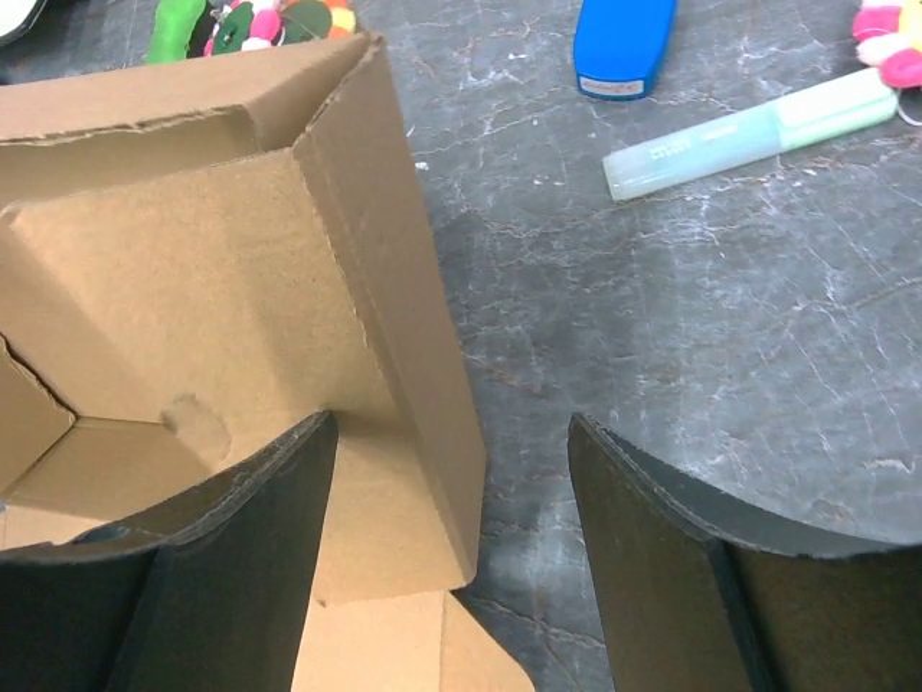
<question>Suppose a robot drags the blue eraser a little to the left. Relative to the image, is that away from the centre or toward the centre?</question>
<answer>toward the centre</answer>
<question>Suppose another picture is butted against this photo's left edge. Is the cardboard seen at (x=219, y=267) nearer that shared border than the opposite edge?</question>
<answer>yes</answer>
